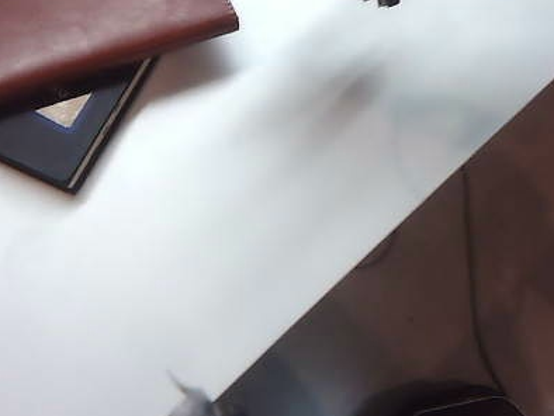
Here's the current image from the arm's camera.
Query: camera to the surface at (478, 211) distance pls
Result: 128.8 centimetres
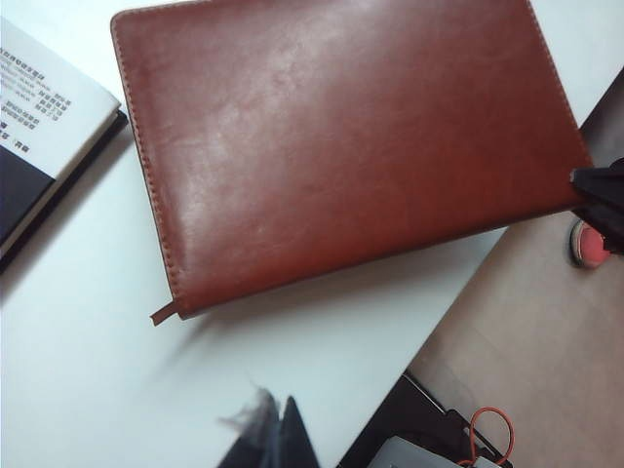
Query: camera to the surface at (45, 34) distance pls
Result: 23.5 centimetres
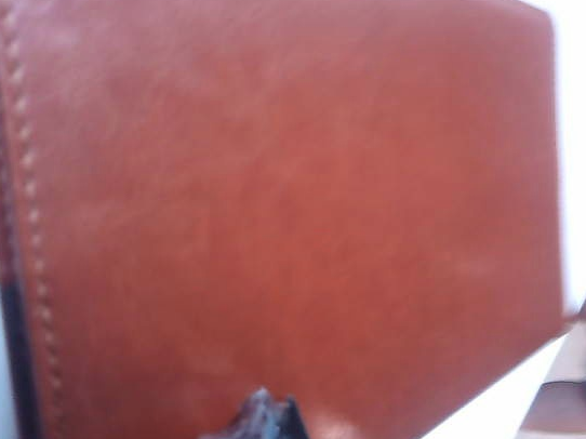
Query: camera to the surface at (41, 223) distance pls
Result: 7.4 centimetres
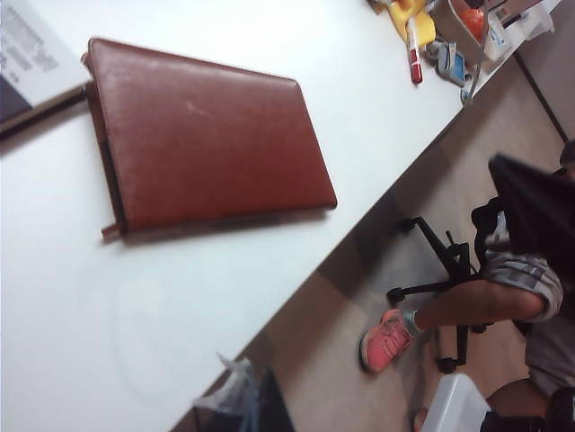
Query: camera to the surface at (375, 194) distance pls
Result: 50.8 centimetres
